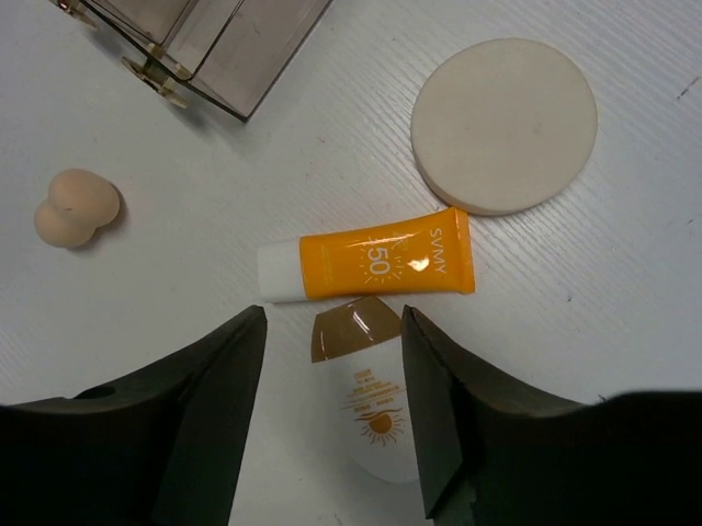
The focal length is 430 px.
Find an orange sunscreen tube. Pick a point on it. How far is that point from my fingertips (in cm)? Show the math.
Where the fingertips would meet: at (333, 317), depth ≈ 14.9 cm
Orange sunscreen tube: at (420, 254), depth ≈ 22.1 cm
Ahead = object depth - fingertip depth = 22.1 - 14.9 = 7.2 cm
Right of the fingertips ≈ 4.2 cm
Down from the fingertips ≈ -2.4 cm
Straight-line distance = sqrt(ahead^2 + right^2 + down^2) = sqrt(7.2^2 + 4.2^2 + (-2.4)^2) = 8.7 cm
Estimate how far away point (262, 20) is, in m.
0.255
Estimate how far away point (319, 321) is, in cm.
23.2
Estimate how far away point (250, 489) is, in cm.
26.2
